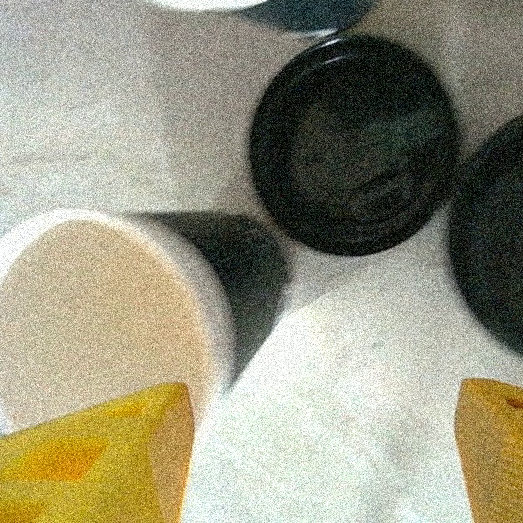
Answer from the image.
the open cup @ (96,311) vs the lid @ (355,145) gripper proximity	open cup
